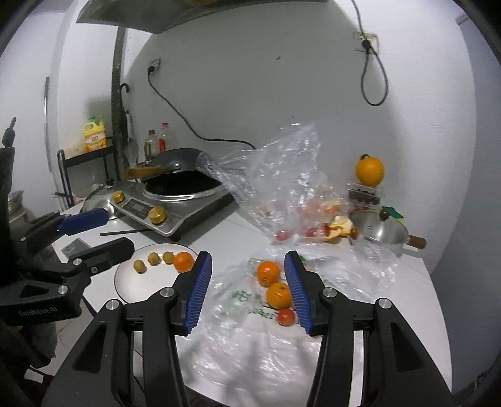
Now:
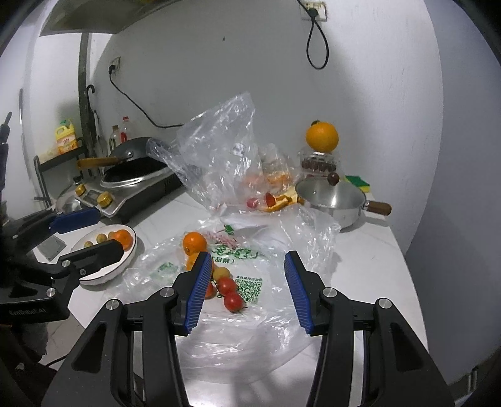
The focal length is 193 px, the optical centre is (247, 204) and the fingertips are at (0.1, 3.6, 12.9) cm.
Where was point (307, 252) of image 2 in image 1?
[373, 284]
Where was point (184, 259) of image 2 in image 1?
[259, 288]
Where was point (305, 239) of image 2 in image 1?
[371, 272]
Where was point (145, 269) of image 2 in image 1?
[217, 296]
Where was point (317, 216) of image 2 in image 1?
[381, 251]
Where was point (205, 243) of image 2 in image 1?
[279, 272]
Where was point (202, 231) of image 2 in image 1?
[274, 260]
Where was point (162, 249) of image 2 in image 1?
[232, 276]
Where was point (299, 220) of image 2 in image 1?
[367, 255]
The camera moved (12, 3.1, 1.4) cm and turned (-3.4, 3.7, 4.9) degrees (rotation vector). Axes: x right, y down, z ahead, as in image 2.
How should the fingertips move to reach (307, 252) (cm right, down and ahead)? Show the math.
Match in image 1: (373, 284)
Lens distortion: too large to triangulate
Estimated depth ≈ 25.4 cm
Right of the camera ≈ 8.4 cm
Down from the camera ≈ 6.7 cm
Offset = (right, down, depth) - fingertips = (8.4, 6.7, 25.4) - (0.1, 3.6, 12.9) = (8.3, 3.1, 12.5) cm
Between the fingers? no
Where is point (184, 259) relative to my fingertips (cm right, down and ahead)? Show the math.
Match in image 1: (259, 288)
Lens distortion: too large to triangulate
Estimated depth ≈ 32.3 cm
Right of the camera ≈ -11.2 cm
Down from the camera ≈ 9.8 cm
Offset = (right, down, depth) - fingertips = (-11.2, 9.8, 32.3) - (0.1, 3.6, 12.9) = (-11.3, 6.2, 19.4) cm
Between the fingers? no
